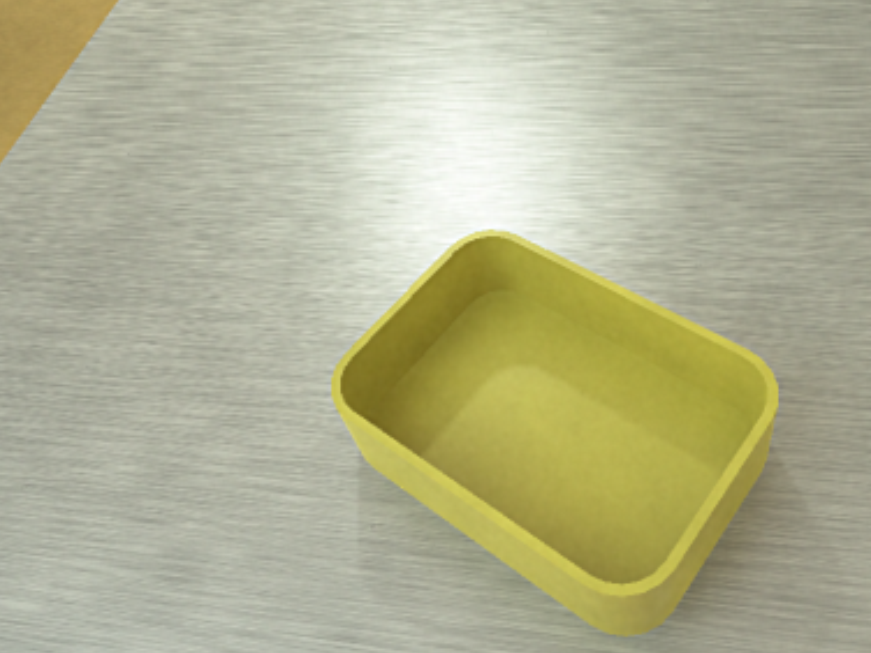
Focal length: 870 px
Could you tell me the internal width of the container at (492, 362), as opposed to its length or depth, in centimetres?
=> 13.7 cm
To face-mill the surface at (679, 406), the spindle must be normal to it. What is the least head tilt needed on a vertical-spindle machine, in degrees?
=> 0°
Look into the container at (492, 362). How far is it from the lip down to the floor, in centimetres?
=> 5.3 cm
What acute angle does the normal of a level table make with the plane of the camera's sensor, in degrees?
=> 53°
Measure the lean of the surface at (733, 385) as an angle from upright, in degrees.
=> 0°
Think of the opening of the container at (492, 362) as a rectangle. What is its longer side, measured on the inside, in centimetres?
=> 19.8 cm
